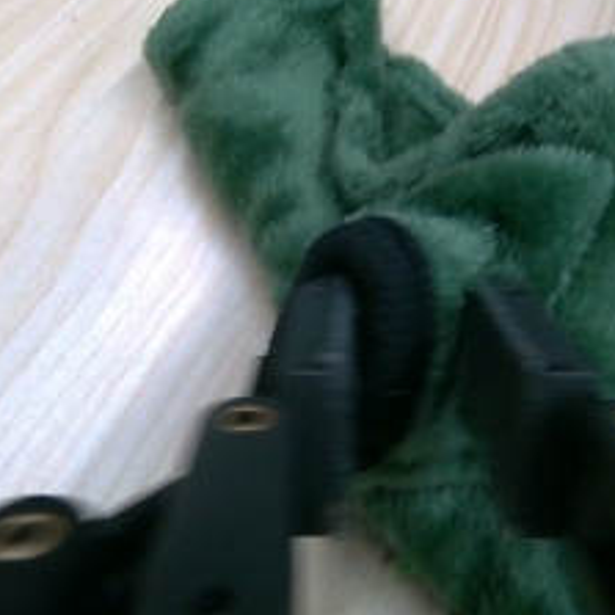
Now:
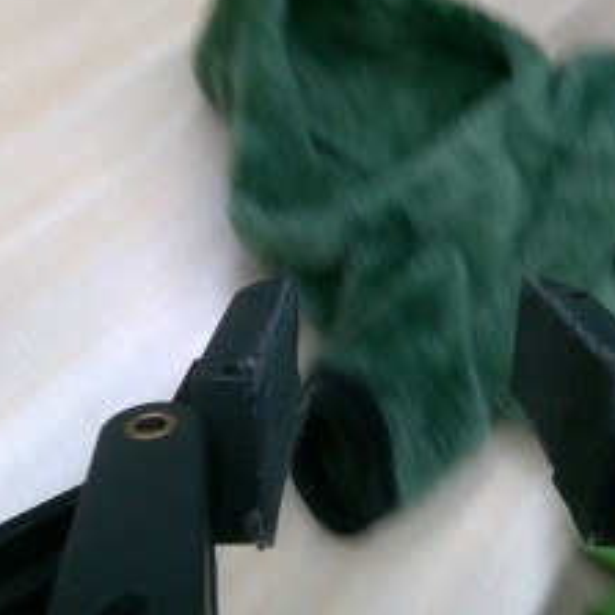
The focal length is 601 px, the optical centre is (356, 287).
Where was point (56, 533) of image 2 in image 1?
on the gripper
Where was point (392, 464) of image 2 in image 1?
moved
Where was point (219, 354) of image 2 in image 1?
on the gripper
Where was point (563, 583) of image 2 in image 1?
out of view
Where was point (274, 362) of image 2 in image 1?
on the gripper
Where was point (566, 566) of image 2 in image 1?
out of view
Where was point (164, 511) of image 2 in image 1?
on the gripper
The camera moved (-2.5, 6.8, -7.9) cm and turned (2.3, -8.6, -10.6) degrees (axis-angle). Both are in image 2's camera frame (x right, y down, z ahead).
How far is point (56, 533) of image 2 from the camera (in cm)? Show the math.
Match in image 1: it moves with the camera, so can't triangulate
Depth ≈ 6.2 cm
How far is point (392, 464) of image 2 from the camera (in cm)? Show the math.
Match in image 1: it moved, so can't triangulate
Depth ≈ 13.6 cm
